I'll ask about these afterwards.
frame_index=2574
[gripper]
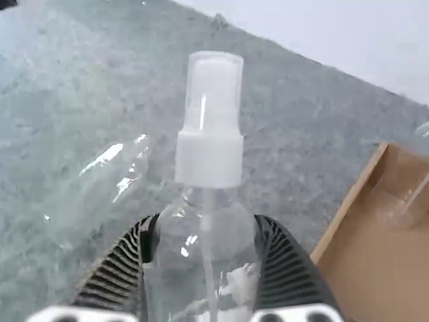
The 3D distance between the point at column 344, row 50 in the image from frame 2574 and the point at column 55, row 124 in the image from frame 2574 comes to 37 centimeters.
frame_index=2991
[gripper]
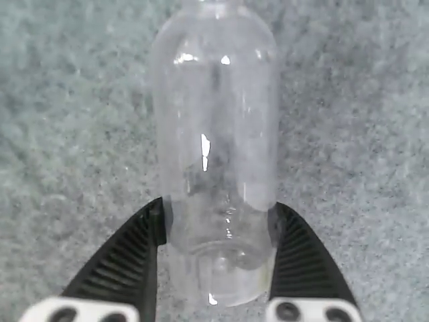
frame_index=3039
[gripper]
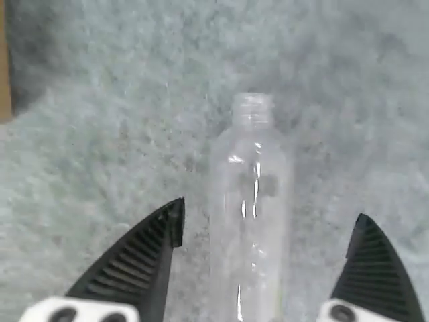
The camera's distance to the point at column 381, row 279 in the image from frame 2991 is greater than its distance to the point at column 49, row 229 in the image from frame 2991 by 3 centimeters.
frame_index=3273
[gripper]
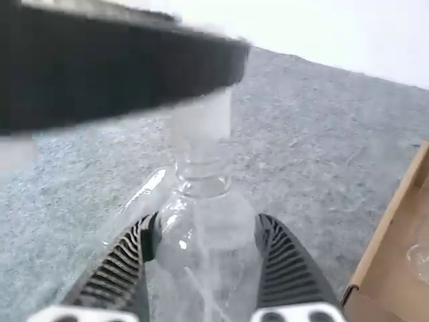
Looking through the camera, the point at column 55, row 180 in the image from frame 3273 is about 33 centimeters away.
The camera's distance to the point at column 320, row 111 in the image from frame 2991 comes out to 13 centimeters.
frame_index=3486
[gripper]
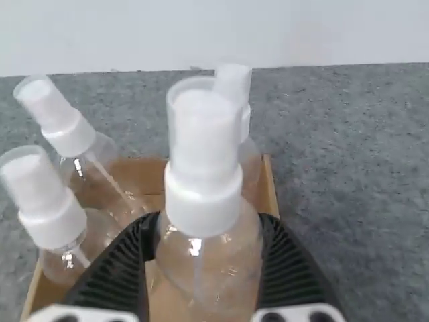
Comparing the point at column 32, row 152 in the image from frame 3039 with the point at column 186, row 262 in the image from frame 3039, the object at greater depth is the point at column 186, row 262 in the image from frame 3039.
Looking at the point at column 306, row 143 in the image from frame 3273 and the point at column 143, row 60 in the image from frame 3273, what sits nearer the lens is the point at column 143, row 60 in the image from frame 3273.
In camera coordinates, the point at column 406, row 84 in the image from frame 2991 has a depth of 14 centimeters.
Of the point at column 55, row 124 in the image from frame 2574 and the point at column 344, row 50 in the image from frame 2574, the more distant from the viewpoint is the point at column 344, row 50 in the image from frame 2574.
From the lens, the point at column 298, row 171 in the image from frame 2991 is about 14 centimeters away.
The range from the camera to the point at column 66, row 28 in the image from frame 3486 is 33 centimeters.
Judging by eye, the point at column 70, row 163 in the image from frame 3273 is 34 centimeters from the camera.
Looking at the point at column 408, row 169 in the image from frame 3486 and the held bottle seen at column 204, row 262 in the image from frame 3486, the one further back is the point at column 408, row 169 in the image from frame 3486.
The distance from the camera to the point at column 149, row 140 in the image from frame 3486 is 32 centimeters.
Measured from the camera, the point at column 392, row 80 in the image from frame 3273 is 41 centimeters away.
